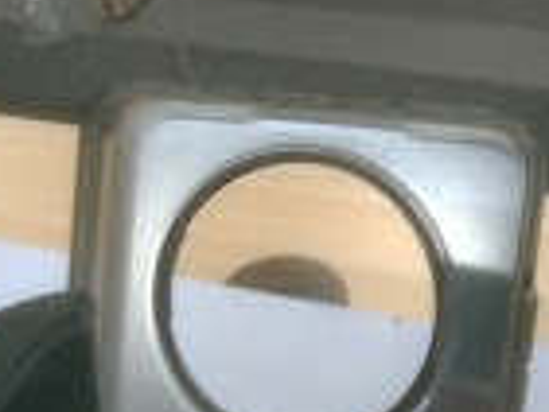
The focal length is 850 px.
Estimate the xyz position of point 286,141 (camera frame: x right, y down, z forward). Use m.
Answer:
(0.002, -0.011, 0.148)

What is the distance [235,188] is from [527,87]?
1.295 m

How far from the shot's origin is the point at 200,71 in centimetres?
166.1

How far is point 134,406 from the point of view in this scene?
153mm

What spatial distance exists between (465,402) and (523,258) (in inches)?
1.03

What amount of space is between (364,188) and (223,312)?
0.101m

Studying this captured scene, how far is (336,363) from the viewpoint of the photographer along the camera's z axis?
263 millimetres

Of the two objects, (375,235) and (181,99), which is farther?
(375,235)

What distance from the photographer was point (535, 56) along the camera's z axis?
1625 mm

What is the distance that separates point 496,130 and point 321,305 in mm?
155

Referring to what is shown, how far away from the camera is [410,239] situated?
0.330 metres

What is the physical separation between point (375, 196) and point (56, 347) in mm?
275

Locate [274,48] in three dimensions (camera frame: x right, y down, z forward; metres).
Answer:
(0.005, -0.308, 1.709)

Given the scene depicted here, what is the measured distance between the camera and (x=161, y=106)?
0.152 metres

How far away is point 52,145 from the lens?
1.325 feet

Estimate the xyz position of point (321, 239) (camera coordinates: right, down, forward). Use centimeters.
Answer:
(1.9, 1.4, 33.6)

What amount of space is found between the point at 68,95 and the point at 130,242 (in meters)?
1.536

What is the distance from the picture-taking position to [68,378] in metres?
0.089

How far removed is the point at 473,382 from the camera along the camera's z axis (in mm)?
138

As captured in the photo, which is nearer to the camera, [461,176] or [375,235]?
[461,176]
